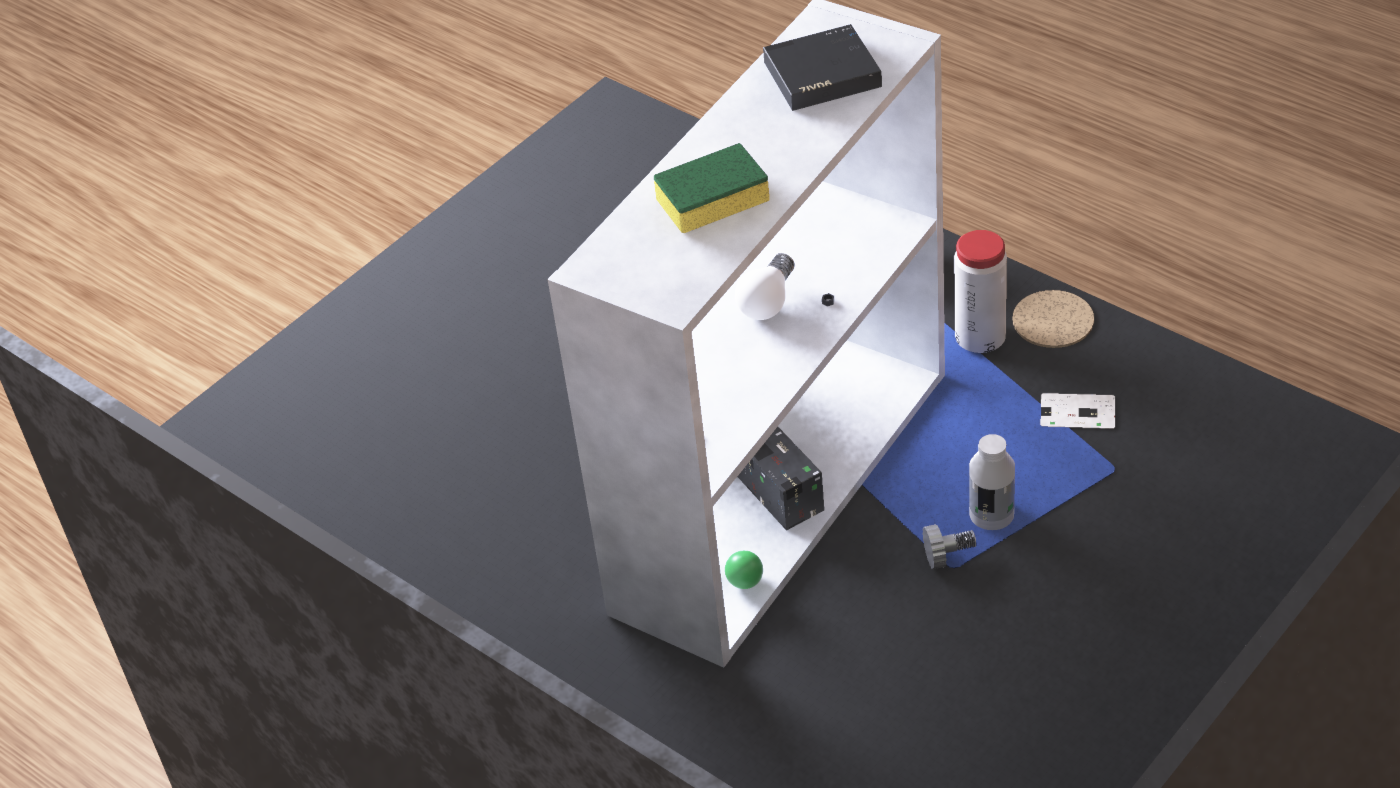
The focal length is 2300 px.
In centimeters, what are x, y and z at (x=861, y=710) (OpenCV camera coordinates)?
(17.0, 33.4, 242.4)

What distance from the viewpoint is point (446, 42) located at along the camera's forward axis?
438.2 cm

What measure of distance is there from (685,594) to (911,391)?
0.458m

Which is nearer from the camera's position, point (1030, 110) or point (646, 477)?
point (646, 477)

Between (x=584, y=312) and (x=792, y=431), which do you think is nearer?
(x=584, y=312)

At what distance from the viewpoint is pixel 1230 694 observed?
203.7cm

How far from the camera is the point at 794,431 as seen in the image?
2.697m

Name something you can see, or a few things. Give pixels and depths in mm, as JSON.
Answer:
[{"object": "sponge", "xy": [711, 187], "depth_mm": 2214}, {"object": "card", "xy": [1078, 410], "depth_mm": 2701}]

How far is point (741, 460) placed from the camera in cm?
233.6

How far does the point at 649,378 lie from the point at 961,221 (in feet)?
5.855

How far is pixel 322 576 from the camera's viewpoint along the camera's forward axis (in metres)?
2.312

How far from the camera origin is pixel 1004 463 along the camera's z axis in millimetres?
2525

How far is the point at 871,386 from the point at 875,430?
73mm

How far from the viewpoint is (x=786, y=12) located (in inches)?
171.56

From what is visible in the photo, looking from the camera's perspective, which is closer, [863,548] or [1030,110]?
[863,548]

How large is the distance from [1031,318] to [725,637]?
2.072 feet

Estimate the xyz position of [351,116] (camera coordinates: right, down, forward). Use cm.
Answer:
(-64.4, -51.2, 424.3)

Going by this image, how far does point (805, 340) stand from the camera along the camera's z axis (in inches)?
96.53
